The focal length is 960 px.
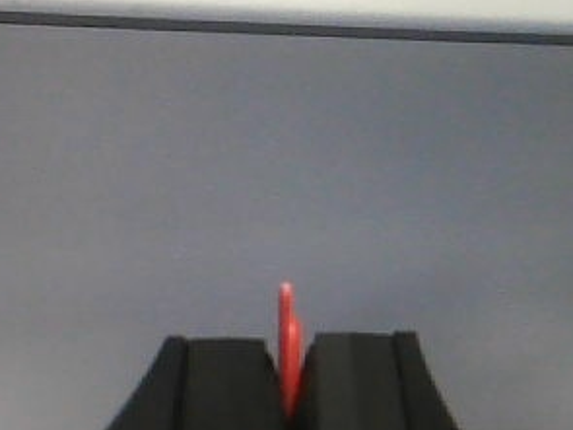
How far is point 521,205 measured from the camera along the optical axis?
0.598 m

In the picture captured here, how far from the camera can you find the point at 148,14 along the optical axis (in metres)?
0.165

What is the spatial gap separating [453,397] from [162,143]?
0.242 meters

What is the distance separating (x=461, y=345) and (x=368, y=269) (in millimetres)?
81

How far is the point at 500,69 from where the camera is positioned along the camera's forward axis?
58.0 centimetres

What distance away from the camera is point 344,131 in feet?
1.817

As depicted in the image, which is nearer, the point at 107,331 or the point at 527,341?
the point at 107,331

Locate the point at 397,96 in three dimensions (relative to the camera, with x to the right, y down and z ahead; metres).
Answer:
(0.065, -0.070, 0.561)

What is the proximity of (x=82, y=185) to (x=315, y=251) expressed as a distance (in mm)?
139

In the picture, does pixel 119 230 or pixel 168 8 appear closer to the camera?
pixel 168 8

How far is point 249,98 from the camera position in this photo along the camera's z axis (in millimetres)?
534

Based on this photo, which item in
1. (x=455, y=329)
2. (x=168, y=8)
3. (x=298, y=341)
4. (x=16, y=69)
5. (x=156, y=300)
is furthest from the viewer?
(x=455, y=329)

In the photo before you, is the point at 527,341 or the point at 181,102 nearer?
the point at 181,102

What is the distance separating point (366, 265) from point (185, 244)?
4.34 inches

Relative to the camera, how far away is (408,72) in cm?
56.1

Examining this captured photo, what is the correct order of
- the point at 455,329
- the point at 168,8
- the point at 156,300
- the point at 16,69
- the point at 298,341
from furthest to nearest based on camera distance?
the point at 455,329 > the point at 156,300 > the point at 16,69 > the point at 168,8 > the point at 298,341

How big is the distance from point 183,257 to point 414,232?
0.142 meters

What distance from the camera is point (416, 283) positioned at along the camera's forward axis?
582 millimetres

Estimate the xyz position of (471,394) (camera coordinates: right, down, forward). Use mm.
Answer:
(115, 111, 604)

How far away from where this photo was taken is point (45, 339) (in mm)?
517

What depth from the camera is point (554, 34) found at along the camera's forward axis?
0.201 m

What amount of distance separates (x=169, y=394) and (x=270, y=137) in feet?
1.461

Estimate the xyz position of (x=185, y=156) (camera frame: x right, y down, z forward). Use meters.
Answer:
(-0.056, -0.032, 0.527)
